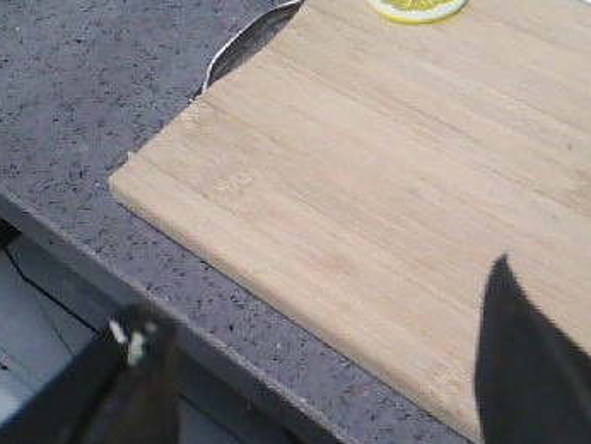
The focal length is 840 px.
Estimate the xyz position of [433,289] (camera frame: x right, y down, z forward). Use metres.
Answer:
(0.057, 0.028, 0.355)

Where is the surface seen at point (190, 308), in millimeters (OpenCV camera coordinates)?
(-46, 38, 379)

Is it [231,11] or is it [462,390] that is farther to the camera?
[231,11]

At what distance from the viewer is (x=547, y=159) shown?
15.29 inches

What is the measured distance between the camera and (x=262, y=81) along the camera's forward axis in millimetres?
433

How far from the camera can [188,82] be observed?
0.459 meters

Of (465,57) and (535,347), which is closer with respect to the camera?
(535,347)

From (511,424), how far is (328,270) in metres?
0.264

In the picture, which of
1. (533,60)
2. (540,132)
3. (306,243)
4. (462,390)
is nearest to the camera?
(462,390)

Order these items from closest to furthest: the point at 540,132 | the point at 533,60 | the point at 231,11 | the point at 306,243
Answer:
the point at 306,243 < the point at 540,132 < the point at 533,60 < the point at 231,11

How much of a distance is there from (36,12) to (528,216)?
317 mm

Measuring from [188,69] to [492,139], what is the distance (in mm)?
174

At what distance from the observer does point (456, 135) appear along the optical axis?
40.1 cm

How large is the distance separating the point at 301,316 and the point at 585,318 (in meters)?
0.114

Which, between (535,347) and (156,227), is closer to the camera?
(535,347)

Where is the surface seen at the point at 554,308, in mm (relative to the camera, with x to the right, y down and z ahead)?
(104, 34, 346)

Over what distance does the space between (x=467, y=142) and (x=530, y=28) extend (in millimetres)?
88

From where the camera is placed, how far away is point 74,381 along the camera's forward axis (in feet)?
0.304

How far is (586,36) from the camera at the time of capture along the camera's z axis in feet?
1.413

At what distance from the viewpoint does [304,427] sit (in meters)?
0.359

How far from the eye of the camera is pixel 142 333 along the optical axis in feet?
0.339

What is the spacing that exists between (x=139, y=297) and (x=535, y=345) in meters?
0.311

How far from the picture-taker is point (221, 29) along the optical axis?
0.482m
